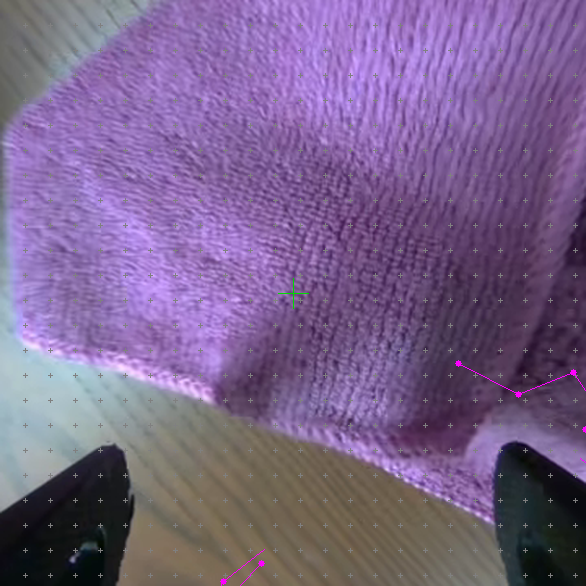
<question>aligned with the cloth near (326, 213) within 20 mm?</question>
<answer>no</answer>
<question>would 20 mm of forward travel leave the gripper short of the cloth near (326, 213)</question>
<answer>yes</answer>
